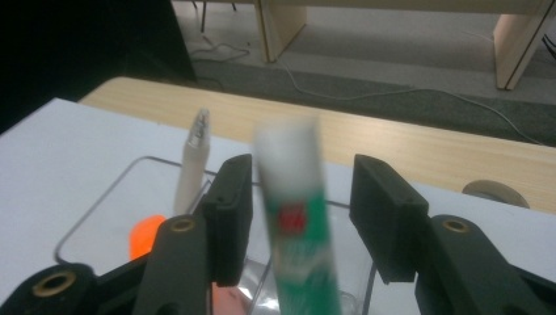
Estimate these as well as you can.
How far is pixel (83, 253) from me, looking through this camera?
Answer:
13cm
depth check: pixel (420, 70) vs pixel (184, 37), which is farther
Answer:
Pixel (184, 37)
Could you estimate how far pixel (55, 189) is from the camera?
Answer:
29cm
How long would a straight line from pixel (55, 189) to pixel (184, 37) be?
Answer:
215cm
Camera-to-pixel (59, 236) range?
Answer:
25cm
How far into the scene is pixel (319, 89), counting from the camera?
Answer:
152cm
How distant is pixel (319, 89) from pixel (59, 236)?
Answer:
140cm
